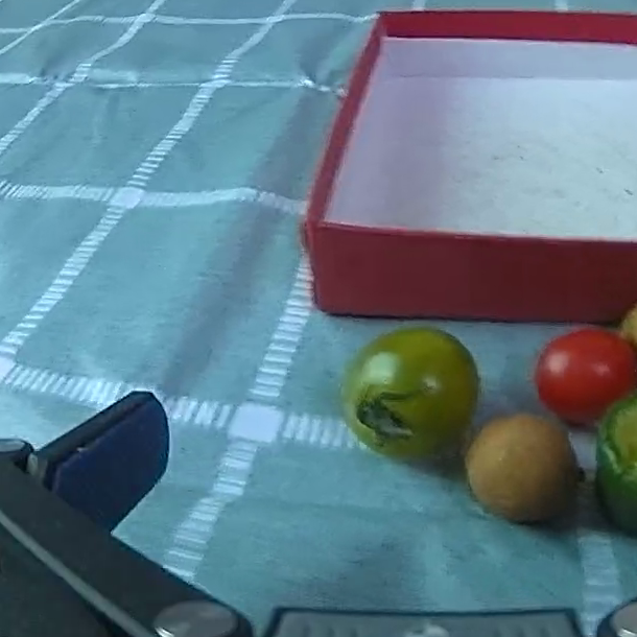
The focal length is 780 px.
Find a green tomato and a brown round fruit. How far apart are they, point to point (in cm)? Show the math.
Green tomato: at (408, 390), depth ≈ 18.4 cm
Brown round fruit: at (519, 461), depth ≈ 17.2 cm
Difference across the image ≈ 3.0 cm
Depth difference = 18.4 − 17.2 = 1.2 cm
Straight-line distance = √(difference across the image² + depth difference²) = √(3.0² + 1.2²) = 3.2 cm
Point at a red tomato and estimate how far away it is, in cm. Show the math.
Pixel: (589, 367)
Edges: (545, 404), (624, 339)
Size in pixels = √((624 − 545)² + (404 − 339)²) = 102 px
Real size ≈ 2.8 cm
Depth = focal length × real size / size in pixels = 780 × 2.8 / 102 = 21.4 cm
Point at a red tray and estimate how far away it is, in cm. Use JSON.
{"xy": [513, 164], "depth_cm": 31.8}
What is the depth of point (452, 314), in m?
0.241
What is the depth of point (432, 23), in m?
0.387
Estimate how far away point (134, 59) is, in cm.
43.2
